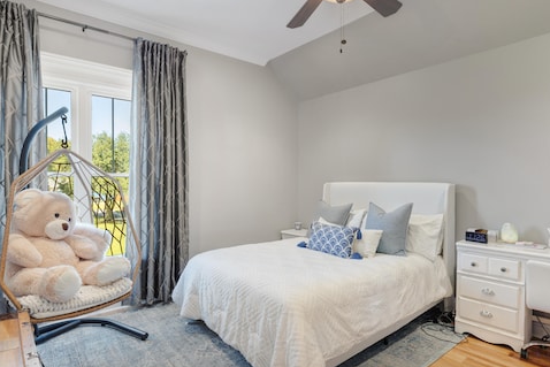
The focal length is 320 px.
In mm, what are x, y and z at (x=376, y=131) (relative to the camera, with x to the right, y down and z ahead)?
(1244, -631, 3865)

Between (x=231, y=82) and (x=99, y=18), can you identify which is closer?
(x=99, y=18)

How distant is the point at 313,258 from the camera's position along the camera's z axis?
8.87 ft

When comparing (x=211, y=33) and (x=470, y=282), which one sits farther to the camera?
(x=211, y=33)

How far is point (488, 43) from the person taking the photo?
285 centimetres

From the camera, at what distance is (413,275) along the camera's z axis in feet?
8.50

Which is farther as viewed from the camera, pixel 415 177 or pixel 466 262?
pixel 415 177

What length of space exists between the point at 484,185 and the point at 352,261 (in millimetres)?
1514

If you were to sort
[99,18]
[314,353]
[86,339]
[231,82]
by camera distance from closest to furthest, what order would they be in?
[314,353] < [86,339] < [99,18] < [231,82]

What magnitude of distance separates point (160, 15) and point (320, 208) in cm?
258

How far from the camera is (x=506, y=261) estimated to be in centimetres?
247

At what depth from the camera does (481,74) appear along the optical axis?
117 inches

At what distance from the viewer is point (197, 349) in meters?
2.47

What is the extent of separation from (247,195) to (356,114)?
1754mm

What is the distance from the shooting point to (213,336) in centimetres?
266

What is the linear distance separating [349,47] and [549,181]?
2301 millimetres

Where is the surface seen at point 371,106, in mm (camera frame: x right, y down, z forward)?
(1193, -953, 3927)

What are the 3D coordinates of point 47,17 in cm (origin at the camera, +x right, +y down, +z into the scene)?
(-197, -144, 285)

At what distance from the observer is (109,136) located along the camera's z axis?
341 cm

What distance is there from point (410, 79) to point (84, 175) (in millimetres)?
3512

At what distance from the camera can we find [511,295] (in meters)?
2.44

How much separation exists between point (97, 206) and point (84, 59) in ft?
4.61

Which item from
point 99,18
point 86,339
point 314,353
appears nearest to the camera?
point 314,353
